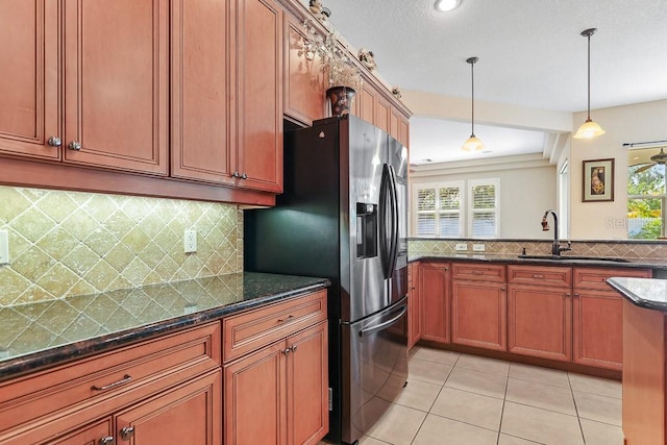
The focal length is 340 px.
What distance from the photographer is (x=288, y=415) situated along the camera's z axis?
154 cm

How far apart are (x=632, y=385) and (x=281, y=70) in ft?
7.60

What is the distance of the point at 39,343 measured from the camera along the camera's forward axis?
837 millimetres

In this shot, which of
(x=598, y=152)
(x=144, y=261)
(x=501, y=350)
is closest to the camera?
(x=144, y=261)

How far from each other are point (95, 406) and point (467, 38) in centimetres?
317

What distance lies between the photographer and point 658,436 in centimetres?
125

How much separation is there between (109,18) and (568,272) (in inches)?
134

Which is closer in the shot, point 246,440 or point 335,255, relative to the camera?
point 246,440

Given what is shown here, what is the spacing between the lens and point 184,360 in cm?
111

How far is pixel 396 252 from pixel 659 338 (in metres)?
1.28

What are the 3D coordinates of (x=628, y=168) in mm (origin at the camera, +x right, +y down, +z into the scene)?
(3695, -678, 4312)

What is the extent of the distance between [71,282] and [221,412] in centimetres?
79

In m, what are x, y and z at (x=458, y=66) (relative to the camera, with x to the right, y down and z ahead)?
(1.17, -1.47, 3.25)

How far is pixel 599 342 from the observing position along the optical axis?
2.76 meters

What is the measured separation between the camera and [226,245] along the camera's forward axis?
207cm

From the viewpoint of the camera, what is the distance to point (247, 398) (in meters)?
1.33

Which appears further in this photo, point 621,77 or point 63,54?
point 621,77

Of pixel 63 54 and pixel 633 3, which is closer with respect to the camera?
pixel 63 54

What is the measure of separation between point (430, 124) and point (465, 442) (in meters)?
4.12

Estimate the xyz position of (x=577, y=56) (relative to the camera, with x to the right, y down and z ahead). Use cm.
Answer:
(216, -146, 304)

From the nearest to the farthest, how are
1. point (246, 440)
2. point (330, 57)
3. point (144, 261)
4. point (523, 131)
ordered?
point (246, 440) → point (144, 261) → point (330, 57) → point (523, 131)

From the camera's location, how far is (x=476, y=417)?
7.22 feet

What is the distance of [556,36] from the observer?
2727 mm
